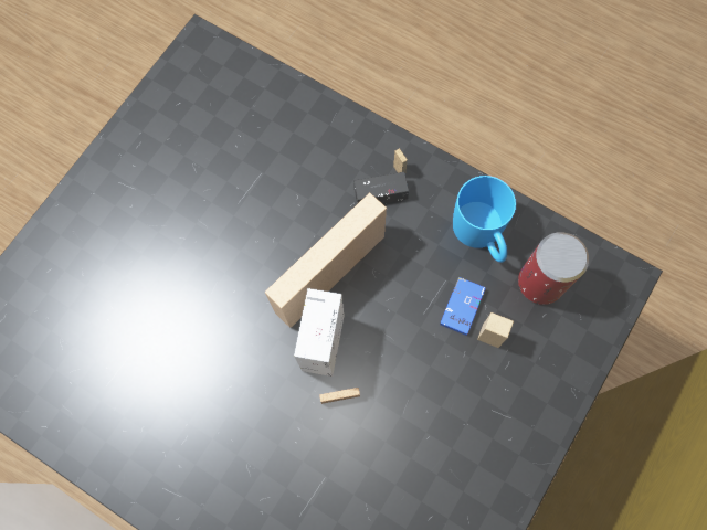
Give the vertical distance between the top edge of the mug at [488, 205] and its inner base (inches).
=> 3.2
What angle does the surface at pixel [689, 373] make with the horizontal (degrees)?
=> 90
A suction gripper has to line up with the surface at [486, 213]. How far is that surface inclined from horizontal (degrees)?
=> 0
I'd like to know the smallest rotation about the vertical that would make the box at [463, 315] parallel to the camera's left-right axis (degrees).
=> 67
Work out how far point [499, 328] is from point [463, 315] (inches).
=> 3.0
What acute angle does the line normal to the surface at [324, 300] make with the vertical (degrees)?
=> 0
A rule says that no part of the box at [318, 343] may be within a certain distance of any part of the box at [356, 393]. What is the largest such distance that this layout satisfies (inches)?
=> 0.9
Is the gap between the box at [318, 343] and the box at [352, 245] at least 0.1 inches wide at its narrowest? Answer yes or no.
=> Yes
